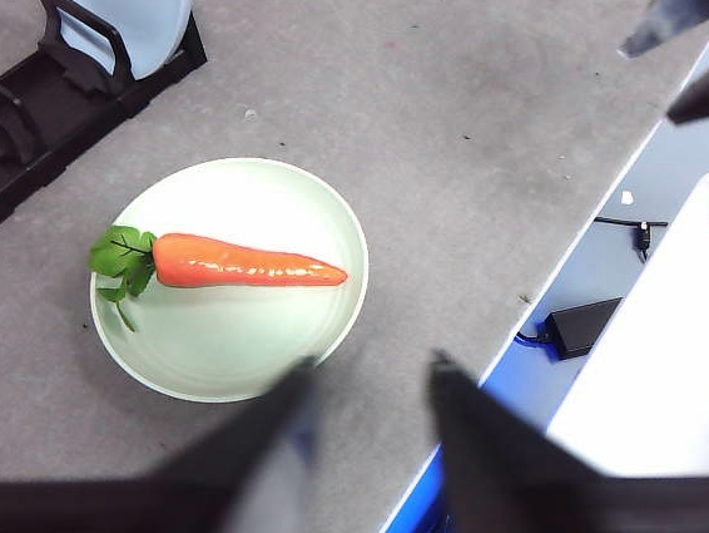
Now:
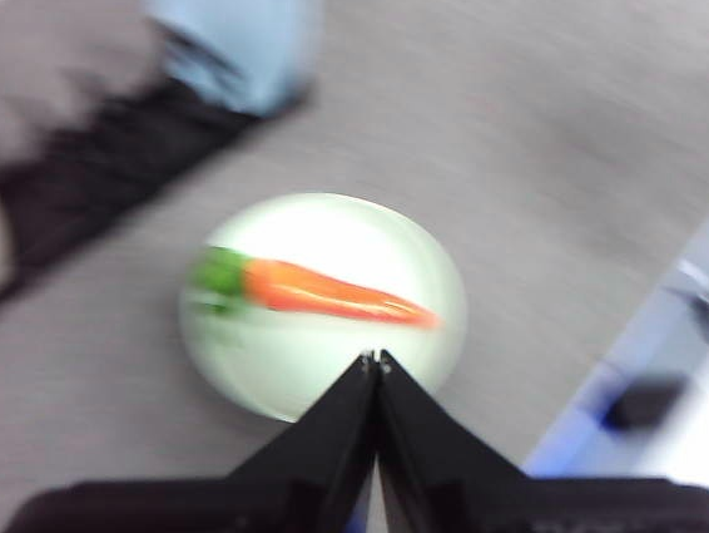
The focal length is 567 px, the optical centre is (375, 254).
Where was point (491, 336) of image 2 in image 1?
[416, 288]
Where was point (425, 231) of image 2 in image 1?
[341, 186]
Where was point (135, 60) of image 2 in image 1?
[12, 30]
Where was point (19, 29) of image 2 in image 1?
out of view
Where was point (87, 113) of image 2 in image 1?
out of view
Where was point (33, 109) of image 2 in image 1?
out of view
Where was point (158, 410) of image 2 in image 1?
[73, 405]
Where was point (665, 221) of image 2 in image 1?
[582, 151]
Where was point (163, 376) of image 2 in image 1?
[75, 369]
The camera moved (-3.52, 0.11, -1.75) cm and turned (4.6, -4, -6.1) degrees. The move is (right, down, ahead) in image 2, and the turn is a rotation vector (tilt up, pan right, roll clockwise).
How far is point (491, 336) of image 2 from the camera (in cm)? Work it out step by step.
In image 1: (416, 288)
Lens distortion: small
Without the rotation = (416, 288) rotated by (-4.6, 4, 6.1) degrees = (450, 341)
Parallax in x = 450 - 491 = -41 px
Pixels from centre = 450 - 375 = 75 px
Depth = (focal length * move right - pixels from centre * move ahead) / parallax = (567 * (-3.52) - 75 * (-1.75)) / (-41) = (-1995.84 - (-131.25)) / (-41) = -1864.59 / (-41) = 45.5 cm
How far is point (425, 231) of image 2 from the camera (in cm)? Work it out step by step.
In image 1: (341, 186)
Lens distortion: small
Without the rotation = (341, 186) rotated by (-4.6, 4, 6.1) degrees = (386, 231)
Parallax in x = 386 - 425 = -39 px
Pixels from centre = 386 - 375 = 11 px
Depth = (focal length * move right - pixels from centre * move ahead) / parallax = (567 * (-3.52) - 11 * (-1.75)) / (-39) = (-1995.84 - (-19.25)) / (-39) = -1976.59 / (-39) = 50.7 cm
